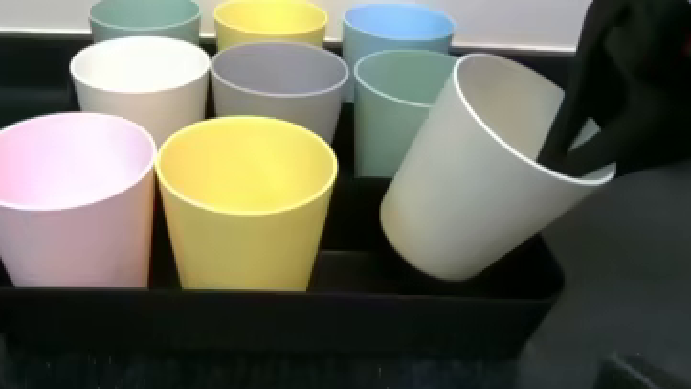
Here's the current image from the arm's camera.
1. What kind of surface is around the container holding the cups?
A dark, nearly black surface
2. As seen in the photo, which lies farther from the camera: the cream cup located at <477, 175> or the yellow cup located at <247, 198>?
The yellow cup sits farther back.
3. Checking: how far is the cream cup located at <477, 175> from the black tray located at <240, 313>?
I'd say 4.4 inches.
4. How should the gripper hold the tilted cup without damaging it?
Pinch its wall gently near the rim, using just enough force to keep it from slipping.
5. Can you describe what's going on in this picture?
A black gripper is at the rim of a tilted white cup at the right side of a black tray. The other cups stand upright in rows, in pastel colours such as pink, yellow, grey, green and blue. A pale wall or panel is visible behind them.
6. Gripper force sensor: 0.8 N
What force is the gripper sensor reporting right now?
The gripper force sensor reads 0.8 N.
